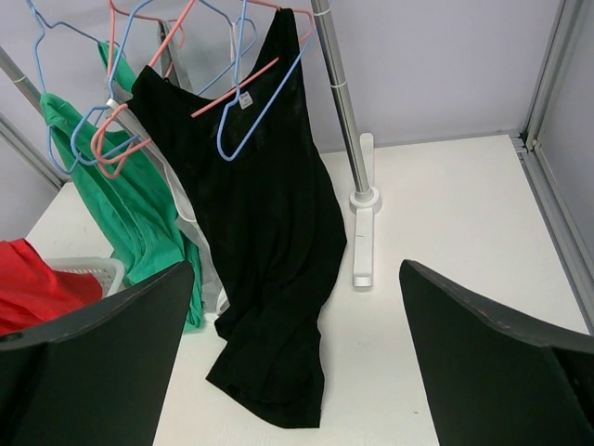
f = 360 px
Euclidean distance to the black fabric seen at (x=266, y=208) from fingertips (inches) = 15.9
